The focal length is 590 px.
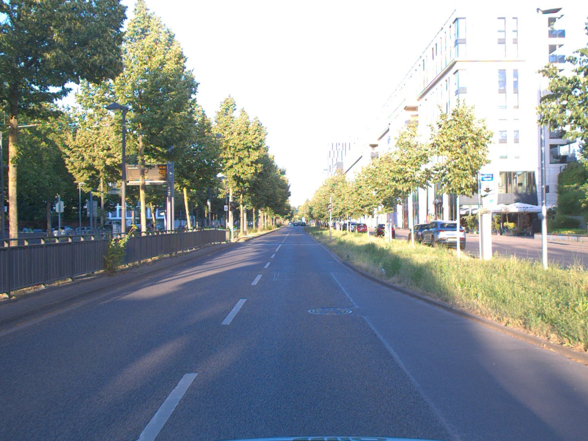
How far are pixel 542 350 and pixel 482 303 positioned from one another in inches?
112

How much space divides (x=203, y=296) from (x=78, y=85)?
4.66 m

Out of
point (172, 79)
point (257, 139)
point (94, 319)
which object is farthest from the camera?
point (257, 139)

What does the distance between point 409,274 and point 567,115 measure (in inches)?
208

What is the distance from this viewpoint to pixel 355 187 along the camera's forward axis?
5152cm

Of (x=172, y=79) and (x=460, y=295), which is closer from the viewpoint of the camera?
(x=460, y=295)

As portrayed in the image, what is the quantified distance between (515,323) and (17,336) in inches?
272

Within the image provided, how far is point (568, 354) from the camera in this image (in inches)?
275

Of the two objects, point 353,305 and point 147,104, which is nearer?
point 353,305

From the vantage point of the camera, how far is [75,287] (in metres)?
12.6

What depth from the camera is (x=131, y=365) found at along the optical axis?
6.45m

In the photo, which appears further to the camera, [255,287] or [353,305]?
[255,287]

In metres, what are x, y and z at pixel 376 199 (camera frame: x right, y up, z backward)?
(5.85, 1.45, -41.65)

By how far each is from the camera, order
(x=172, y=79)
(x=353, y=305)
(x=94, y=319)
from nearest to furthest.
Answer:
1. (x=94, y=319)
2. (x=353, y=305)
3. (x=172, y=79)

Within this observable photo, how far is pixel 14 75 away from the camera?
11.1 meters

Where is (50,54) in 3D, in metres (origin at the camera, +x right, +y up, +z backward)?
(-4.67, 3.04, -11.49)

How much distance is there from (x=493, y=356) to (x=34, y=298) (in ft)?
25.9

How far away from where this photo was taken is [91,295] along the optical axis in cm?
1202

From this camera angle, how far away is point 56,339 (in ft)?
25.6

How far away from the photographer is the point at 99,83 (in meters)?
12.3

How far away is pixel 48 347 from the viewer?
7315 millimetres

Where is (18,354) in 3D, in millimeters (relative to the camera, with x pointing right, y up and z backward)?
(-3196, -1486, -6975)

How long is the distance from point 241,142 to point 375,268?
106 feet
